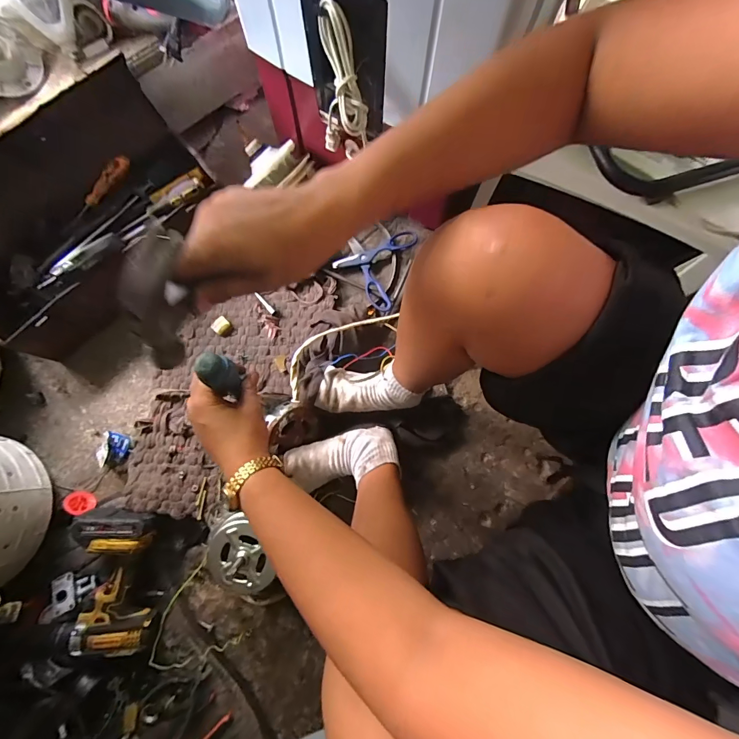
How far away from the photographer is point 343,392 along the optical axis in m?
0.64

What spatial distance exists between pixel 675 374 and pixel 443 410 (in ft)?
1.61

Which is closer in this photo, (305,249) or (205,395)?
(305,249)

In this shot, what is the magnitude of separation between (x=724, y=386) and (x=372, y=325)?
55.5 centimetres

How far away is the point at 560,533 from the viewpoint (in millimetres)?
405

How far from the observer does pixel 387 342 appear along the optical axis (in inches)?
29.35

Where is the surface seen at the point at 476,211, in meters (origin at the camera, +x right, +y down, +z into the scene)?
(0.079, -0.116, 0.276)

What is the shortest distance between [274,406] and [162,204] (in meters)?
0.40

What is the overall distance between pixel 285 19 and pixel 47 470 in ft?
2.71

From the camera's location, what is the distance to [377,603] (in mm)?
250

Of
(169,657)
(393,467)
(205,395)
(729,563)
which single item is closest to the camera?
(729,563)

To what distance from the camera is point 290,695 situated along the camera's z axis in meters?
0.64

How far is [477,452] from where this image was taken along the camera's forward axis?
71.2 cm

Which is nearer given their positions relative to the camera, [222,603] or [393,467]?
[393,467]

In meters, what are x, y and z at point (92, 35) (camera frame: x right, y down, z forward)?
(-0.477, -0.575, 0.644)

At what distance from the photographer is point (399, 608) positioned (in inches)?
9.69

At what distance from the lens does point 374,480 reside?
0.54m

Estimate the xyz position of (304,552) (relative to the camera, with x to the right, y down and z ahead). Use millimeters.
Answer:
(-50, 139, 285)

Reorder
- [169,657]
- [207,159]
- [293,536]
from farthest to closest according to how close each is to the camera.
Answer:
[207,159]
[169,657]
[293,536]

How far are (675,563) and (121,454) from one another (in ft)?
2.59

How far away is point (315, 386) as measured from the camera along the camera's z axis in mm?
620

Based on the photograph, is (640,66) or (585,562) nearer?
(640,66)

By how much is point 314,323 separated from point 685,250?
0.60 meters
